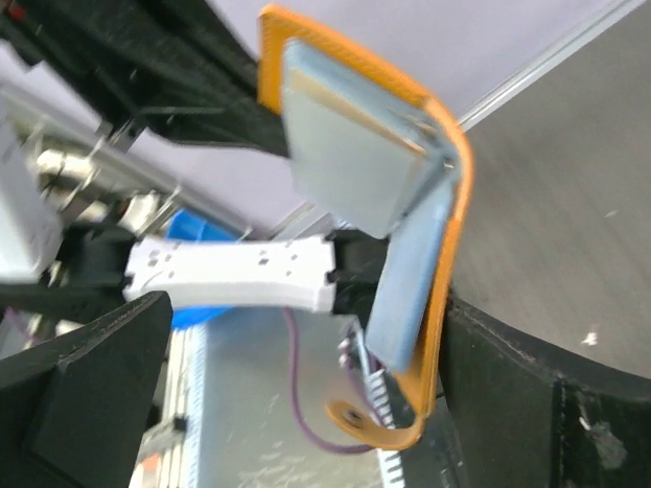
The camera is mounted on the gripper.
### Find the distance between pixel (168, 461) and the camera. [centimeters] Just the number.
73.8

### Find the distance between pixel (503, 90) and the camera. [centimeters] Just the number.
62.6

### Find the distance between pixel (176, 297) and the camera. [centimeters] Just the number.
41.9

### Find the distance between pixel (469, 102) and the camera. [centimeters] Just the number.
69.2

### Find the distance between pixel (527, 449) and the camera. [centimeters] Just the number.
8.7

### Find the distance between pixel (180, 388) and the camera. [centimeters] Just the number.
81.3

